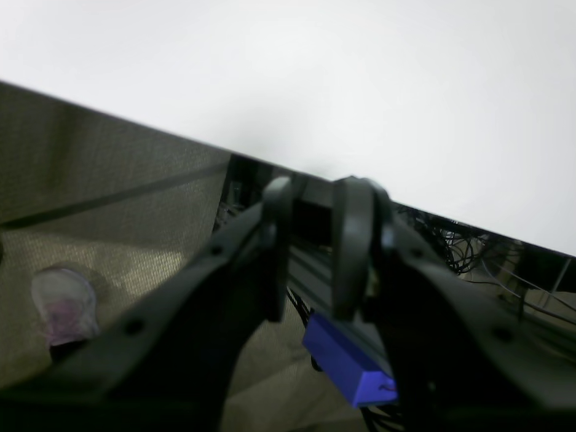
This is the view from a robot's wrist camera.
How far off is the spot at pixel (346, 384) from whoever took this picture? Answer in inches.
12.9 in
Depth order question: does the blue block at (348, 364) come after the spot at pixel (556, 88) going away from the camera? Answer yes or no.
yes
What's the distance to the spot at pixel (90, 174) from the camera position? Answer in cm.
80.9 cm
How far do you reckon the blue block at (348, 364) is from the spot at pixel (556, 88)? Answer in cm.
29.9 cm
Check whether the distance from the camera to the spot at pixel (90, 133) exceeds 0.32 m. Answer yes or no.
yes
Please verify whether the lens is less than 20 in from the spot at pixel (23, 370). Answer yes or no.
no
